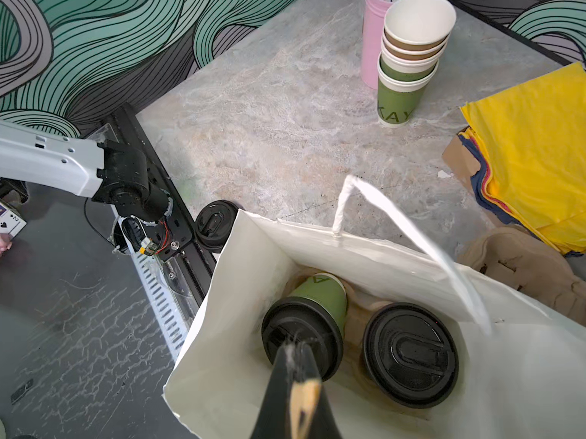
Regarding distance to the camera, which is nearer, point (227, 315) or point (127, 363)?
point (227, 315)

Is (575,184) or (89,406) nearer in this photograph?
(575,184)

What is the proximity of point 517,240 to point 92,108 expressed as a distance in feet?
2.838

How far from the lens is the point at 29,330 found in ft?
1.507

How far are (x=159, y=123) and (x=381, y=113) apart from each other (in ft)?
1.588

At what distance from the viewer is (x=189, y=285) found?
0.445 m

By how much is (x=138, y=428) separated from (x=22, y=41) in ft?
2.170

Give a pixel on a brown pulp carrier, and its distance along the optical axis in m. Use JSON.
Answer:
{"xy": [357, 317], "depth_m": 0.356}

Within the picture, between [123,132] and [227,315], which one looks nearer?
[227,315]

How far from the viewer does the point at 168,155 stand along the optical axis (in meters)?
0.547

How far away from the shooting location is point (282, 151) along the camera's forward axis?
1.671 ft

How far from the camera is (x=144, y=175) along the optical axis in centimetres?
39.5

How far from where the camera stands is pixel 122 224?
0.479 meters

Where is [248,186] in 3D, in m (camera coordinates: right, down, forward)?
(-0.085, -0.060, 0.494)

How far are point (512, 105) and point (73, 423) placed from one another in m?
0.831

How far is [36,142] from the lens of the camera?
0.997ft

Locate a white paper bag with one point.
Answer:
(373, 242)

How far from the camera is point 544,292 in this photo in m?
0.327

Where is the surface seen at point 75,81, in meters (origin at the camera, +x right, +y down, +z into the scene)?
(-0.476, -0.282, 0.551)
